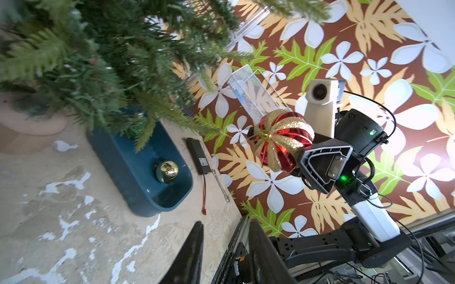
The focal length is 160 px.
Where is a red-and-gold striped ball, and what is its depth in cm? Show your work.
Pixel: (283, 137)
Edges: (262, 159), (303, 119)
Size in pixels = √((303 − 262)² + (159 − 119)²) = 57 px
Actual size ≈ 6.4 cm
Depth = focal length × actual size ÷ size in pixels = 160 × 6.4 ÷ 57 = 18.0 cm
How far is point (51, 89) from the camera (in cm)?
13.5
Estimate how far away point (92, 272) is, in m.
0.23
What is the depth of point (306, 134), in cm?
17.8
